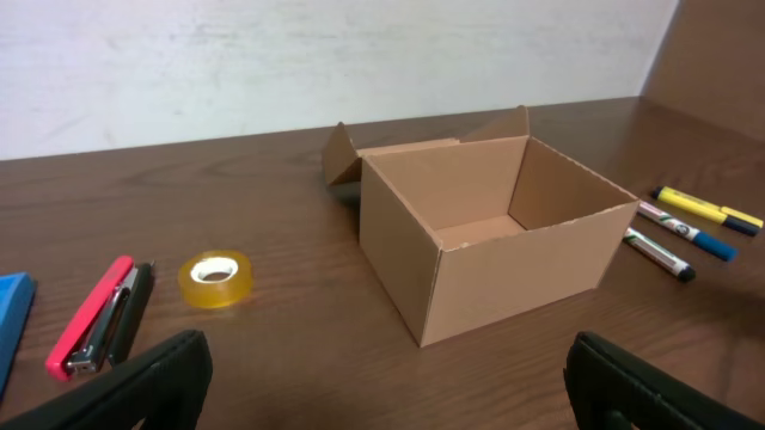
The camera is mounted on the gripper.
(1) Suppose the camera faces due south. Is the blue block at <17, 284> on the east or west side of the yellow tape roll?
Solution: east
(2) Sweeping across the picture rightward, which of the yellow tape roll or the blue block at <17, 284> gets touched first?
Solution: the blue block
